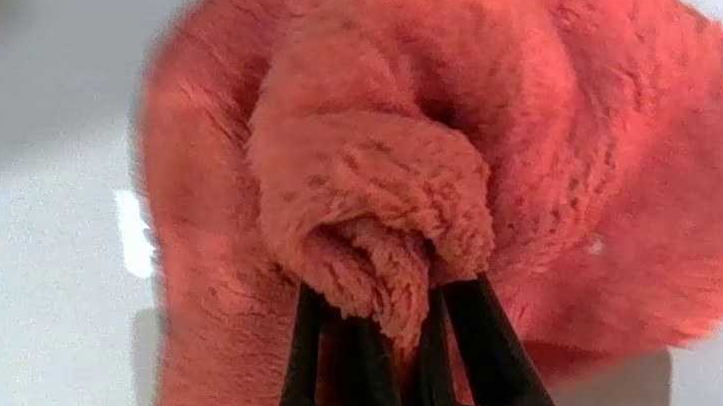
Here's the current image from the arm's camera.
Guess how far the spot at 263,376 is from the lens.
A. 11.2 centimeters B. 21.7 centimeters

A.

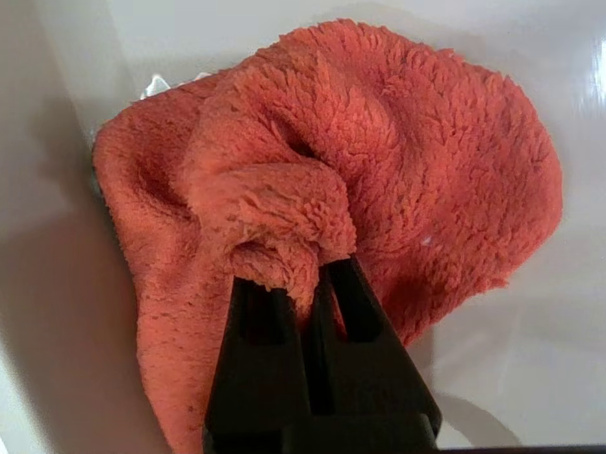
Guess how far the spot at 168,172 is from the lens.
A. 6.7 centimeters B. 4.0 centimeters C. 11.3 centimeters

C.

